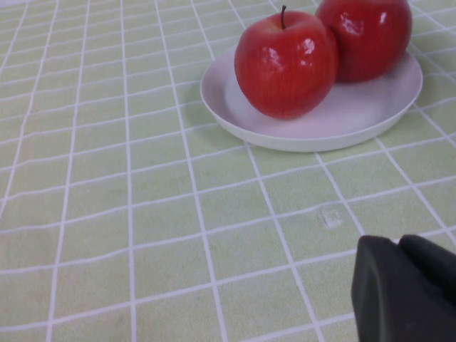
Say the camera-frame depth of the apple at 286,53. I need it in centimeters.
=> Maybe 30.2 cm.
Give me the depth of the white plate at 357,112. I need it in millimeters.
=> 353 mm, roughly.
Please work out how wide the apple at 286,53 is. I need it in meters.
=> My estimate is 0.078 m.
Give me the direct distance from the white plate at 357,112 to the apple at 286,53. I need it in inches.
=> 3.5 in or so.
